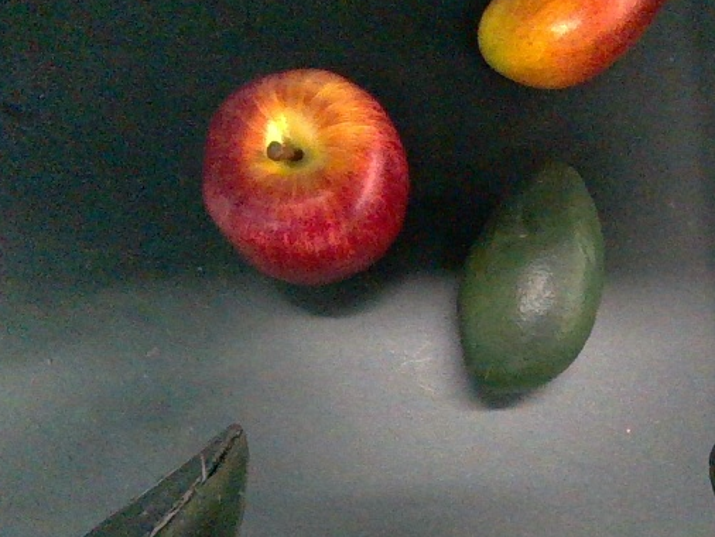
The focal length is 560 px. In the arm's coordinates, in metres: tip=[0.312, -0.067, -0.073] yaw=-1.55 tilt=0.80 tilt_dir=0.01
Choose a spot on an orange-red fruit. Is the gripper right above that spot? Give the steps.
Orange-red fruit: at (574, 26)
Spot straight below the gripper: (441, 469)
Offset right in the picture ≈ 0.048 m
Offset up in the picture ≈ 0.169 m
Picture right, in the arm's axes = (cos(yaw), sin(yaw)) = (cos(-1.55), sin(-1.55)) = (0.021, -1.000)
Picture up, in the arm's axes = (-sin(yaw), cos(yaw)) = (1.000, 0.021)
Move = offset right × picture right + offset up × picture up = 0.048 × (0.021, -1.000) + 0.169 × (1.000, 0.021) = (0.170, -0.044) m
Goal = tip + move = (0.312, -0.067) + (0.170, -0.044) = (0.482, -0.111) m
Length of the move = √(0.170² + (-0.044)²) = 0.176 m
Lined up (within 0.02 m)? 0.176 ≥ 0.02, so no
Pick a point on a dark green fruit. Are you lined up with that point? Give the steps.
Dark green fruit: at (532, 280)
Spot straight below the gripper: (441, 469)
Offset right in the picture ≈ 0.029 m
Offset up in the picture ≈ 0.064 m
Picture right, in the arm's axes = (cos(yaw), sin(yaw)) = (cos(-1.55), sin(-1.55)) = (0.021, -1.000)
Picture up, in the arm's axes = (-sin(yaw), cos(yaw)) = (1.000, 0.021)
Move = offset right × picture right + offset up × picture up = 0.029 × (0.021, -1.000) + 0.064 × (1.000, 0.021) = (0.065, -0.028) m
Goal = tip + move = (0.312, -0.067) + (0.065, -0.028) = (0.377, -0.095) m
Length of the move = √(0.065² + (-0.028)²) = 0.071 m
Lined up (within 0.02 m)? 0.071 ≥ 0.02, so no
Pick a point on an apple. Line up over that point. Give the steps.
Apple: at (307, 175)
Spot straight below the gripper: (441, 469)
Offset right in the picture ≈ -0.050 m
Offset up in the picture ≈ 0.094 m
Picture right, in the arm's axes = (cos(yaw), sin(yaw)) = (cos(-1.55), sin(-1.55)) = (0.021, -1.000)
Picture up, in the arm's axes = (-sin(yaw), cos(yaw)) = (1.000, 0.021)
Move = offset right × picture right + offset up × picture up = -0.050 × (0.021, -1.000) + 0.094 × (1.000, 0.021) = (0.093, 0.052) m
Goal = tip + move = (0.312, -0.067) + (0.093, 0.052) = (0.405, -0.015) m
Length of the move = √(0.093² + 0.052²) = 0.107 m
Lined up to begin with (within 0.02 m)? 0.107 ≥ 0.02, so no
